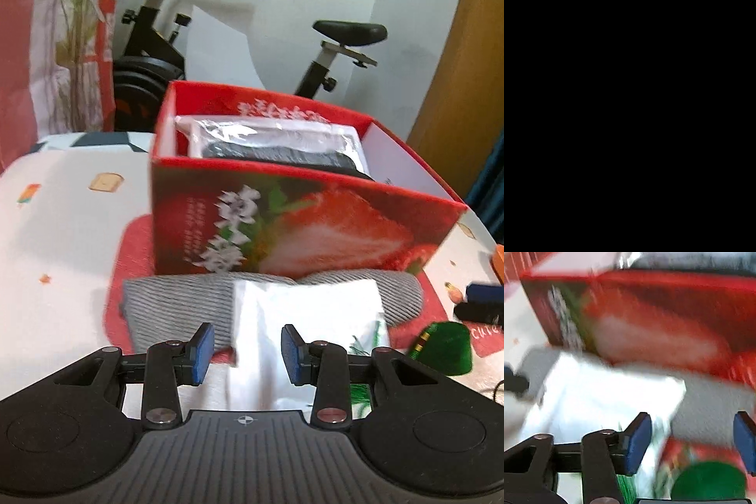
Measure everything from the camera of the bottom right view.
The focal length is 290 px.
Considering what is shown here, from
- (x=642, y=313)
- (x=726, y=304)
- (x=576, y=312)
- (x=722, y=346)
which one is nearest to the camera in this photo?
(x=726, y=304)

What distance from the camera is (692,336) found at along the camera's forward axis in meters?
0.24

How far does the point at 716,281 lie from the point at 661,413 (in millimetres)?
121

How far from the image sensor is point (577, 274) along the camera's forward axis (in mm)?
261

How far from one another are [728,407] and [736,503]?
0.18m

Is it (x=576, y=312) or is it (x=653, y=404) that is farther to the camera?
(x=576, y=312)

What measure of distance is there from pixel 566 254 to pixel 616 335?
0.16m

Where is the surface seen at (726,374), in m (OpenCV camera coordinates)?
(0.083, -0.003, 0.248)

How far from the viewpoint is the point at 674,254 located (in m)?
0.38

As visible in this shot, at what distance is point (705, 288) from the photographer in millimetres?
195

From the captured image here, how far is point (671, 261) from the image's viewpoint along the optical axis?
375mm

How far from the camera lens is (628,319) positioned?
263mm

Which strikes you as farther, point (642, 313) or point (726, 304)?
point (642, 313)

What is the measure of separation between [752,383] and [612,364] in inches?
6.18

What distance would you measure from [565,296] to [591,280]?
0.05m

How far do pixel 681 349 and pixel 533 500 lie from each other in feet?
0.69

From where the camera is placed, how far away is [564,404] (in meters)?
0.30

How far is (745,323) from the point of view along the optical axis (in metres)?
0.20

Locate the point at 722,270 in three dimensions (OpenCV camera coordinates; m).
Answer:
(0.099, -0.118, 0.298)

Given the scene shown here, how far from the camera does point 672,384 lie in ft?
0.86

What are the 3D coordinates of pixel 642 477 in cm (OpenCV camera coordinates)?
(0.8, 8.2, 23.7)

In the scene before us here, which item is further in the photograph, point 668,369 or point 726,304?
point 668,369

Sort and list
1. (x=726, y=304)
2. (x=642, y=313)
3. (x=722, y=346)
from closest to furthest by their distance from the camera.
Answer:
(x=726, y=304), (x=722, y=346), (x=642, y=313)
